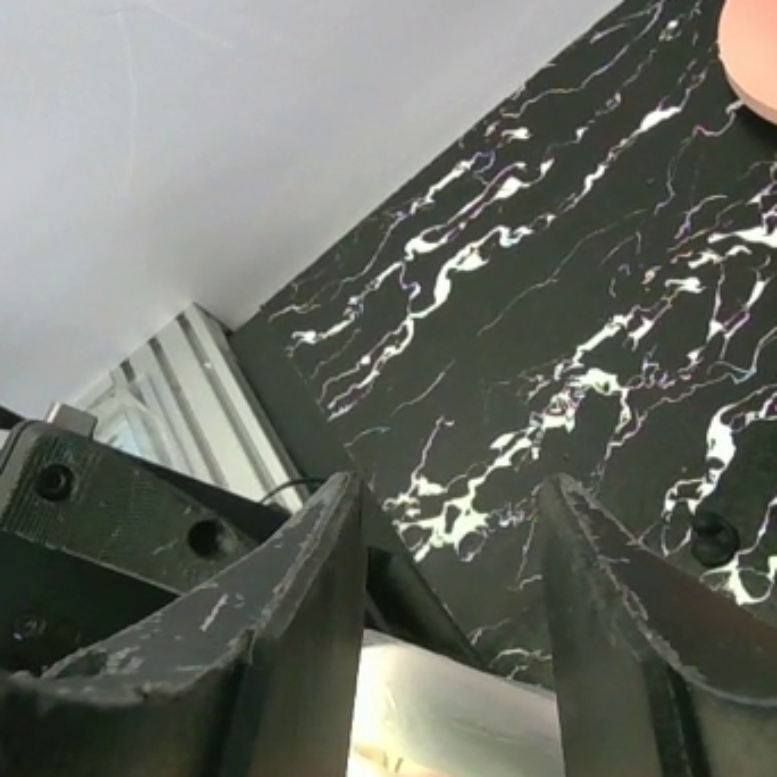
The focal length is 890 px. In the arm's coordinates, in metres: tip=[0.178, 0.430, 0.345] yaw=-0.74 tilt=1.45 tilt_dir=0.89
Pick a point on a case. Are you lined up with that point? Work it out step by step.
Case: at (482, 741)
Where the gripper would land if it went straight down: (765, 768)
Offset right in the image: about -0.007 m
Offset up in the image: about -0.034 m, ignoring height (the point only appears above the landing spot because of the viewpoint)
Image right, in the arm's axes = (cos(yaw), sin(yaw)) = (cos(-0.74), sin(-0.74)) = (0.738, -0.674)
Image up, in the arm's axes = (-sin(yaw), cos(yaw)) = (0.674, 0.738)
Move = offset right * image right + offset up * image up = -0.007 * (0.738, -0.674) + (-0.034) * (0.674, 0.738) = (-0.028, -0.020) m
Target = tip + move = (0.178, 0.430) + (-0.028, -0.020) = (0.150, 0.410) m
Distance to move = sqrt((-0.028)^2 + (-0.020)^2) = 0.034 m
Lined up (within 0.02 m)? 0.034 >= 0.02, so no
